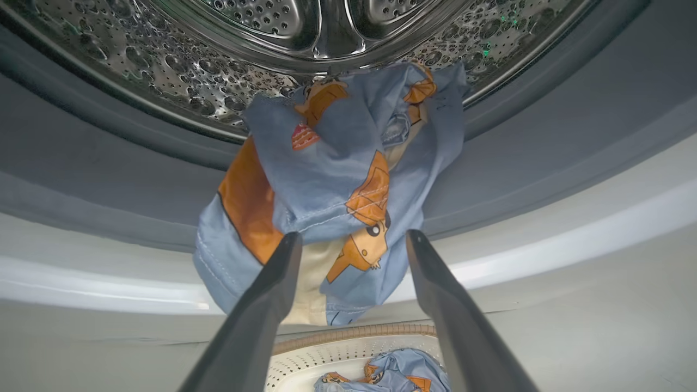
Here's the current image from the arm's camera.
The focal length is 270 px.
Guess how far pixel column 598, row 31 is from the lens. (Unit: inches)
It's roughly 5.7in from the lens.

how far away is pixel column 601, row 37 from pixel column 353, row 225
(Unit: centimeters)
Estimated: 17.7cm.

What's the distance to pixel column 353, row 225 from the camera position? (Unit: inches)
It's 5.3in away.

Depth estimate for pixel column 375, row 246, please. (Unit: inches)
Approximately 5.5in.

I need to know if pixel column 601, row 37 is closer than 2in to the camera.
No.

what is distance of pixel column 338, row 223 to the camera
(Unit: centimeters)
It's roughly 13.2cm from the lens.

